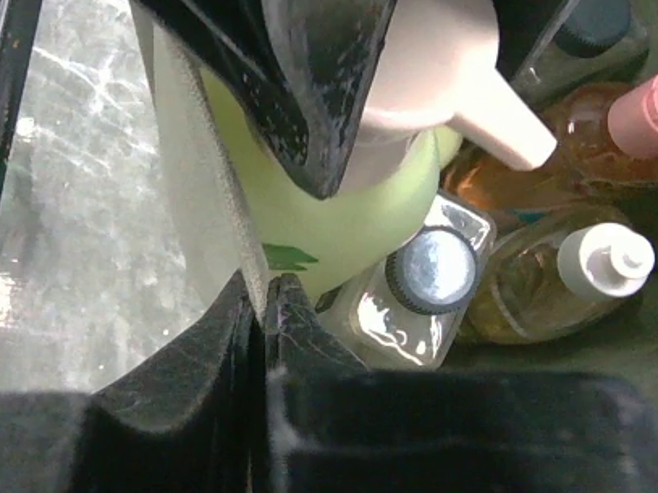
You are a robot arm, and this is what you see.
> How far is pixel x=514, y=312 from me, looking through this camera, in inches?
11.5
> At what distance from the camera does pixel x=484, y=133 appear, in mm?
121
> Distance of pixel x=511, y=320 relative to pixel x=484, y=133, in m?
0.187
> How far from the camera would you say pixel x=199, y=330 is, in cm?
10.3
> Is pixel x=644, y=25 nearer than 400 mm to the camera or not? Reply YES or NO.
YES.
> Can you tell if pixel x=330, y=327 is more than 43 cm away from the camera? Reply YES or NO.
NO.
